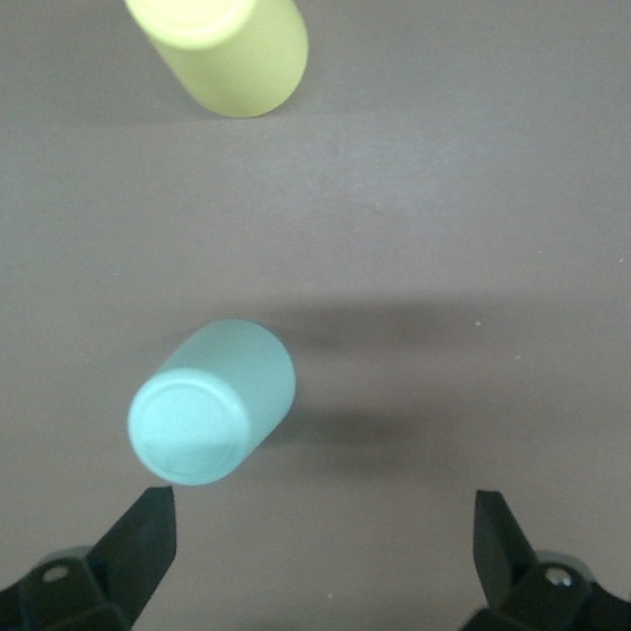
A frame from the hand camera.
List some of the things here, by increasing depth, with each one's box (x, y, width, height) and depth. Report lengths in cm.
- yellow-green plastic cup: [125, 0, 184, 117]; 22.4 cm
- light blue plastic cup: [128, 319, 168, 166]; 23.1 cm

